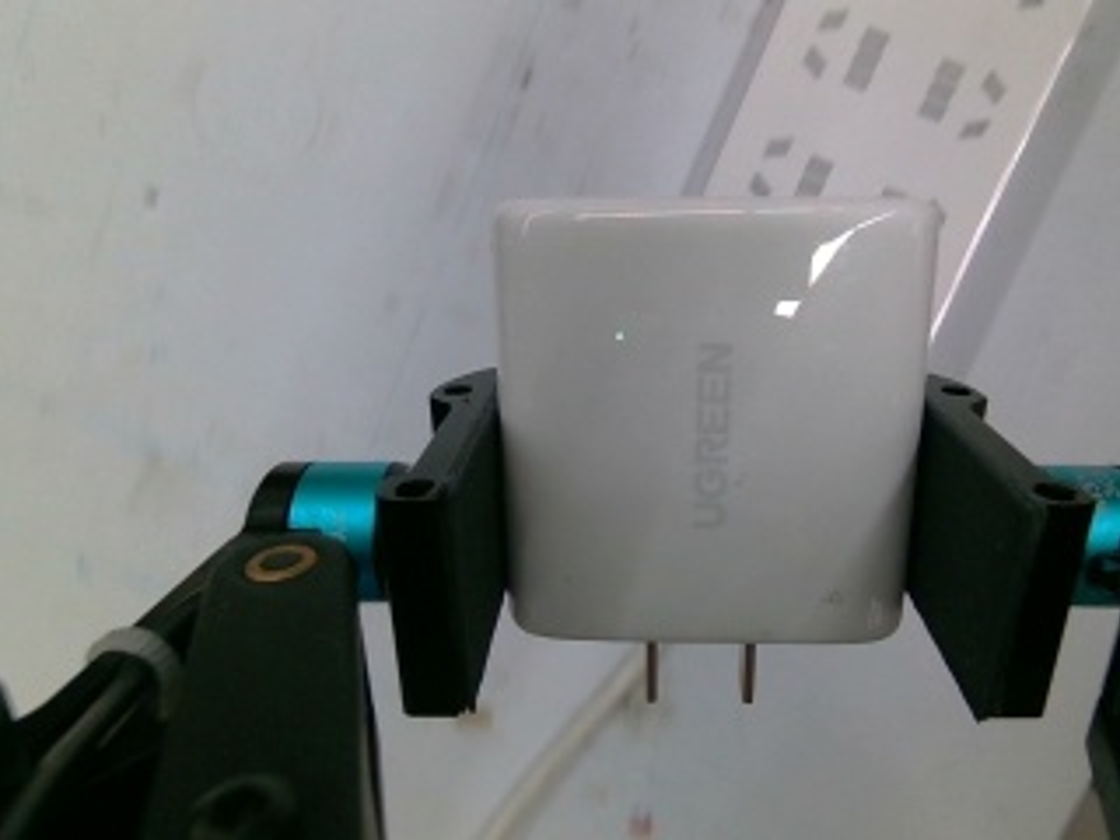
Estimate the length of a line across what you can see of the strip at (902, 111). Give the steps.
Actual span: about 8.7 cm
Edges: (759, 44), (1012, 163)
Span in pixels = sqrt((1012 - 759)^2 + (163 - 44)^2) = 280 px
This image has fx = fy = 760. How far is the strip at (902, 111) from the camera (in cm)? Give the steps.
Distance = focal length * actual span / span in pixels = 760 * 8.7 / 280 = 23.6 cm
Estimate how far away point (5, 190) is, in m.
0.289
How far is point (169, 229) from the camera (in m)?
0.286
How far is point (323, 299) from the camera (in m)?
0.284
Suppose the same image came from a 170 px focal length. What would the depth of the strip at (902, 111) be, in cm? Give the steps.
Distance = focal length * actual span / span in pixels = 170 * 8.7 / 280 = 5.3 cm
